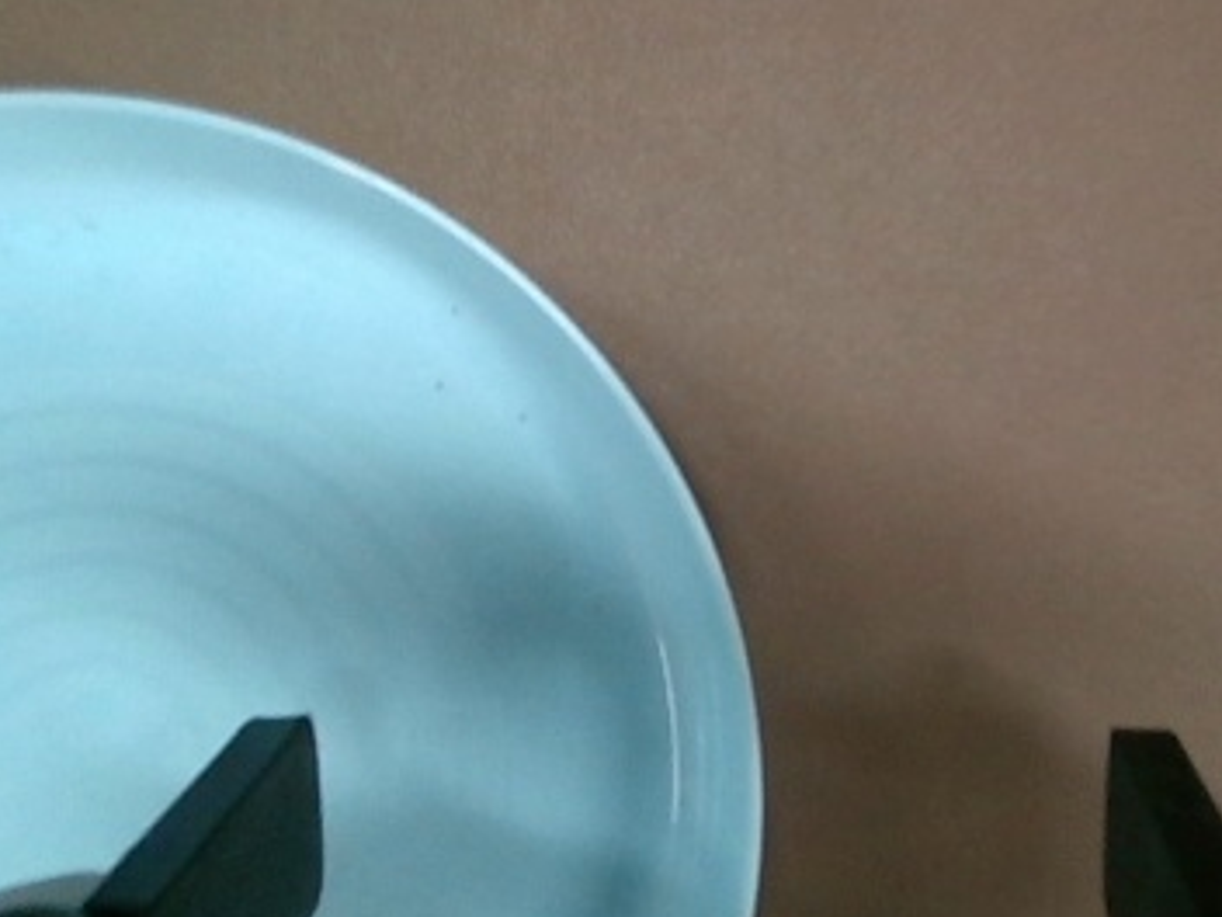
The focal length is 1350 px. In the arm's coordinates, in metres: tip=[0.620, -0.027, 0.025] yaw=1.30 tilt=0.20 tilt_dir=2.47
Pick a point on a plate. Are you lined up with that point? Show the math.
Plate: at (130, 432)
Where the gripper would land: (722, 715)
Error right in the picture ≈ -0.084 m
Error up in the picture ≈ 0.040 m
Picture right, in the arm's axes = (cos(yaw), sin(yaw)) = (cos(1.30), sin(1.30)) = (0.267, 0.964)
Picture up, in the arm's axes = (-sin(yaw), cos(yaw)) = (-0.964, 0.267)
Move = error right × picture right + error up × picture up = -0.084 × (0.267, 0.964) + 0.040 × (-0.964, 0.267) = (-0.061, -0.070) m
Goal = tip + move = (0.620, -0.027) + (-0.061, -0.070) = (0.559, -0.097) m
Length of the move = √((-0.061)² + (-0.070)²) = 0.093 m
Lined up (within 0.02 m)? 0.093 ≥ 0.02, so no
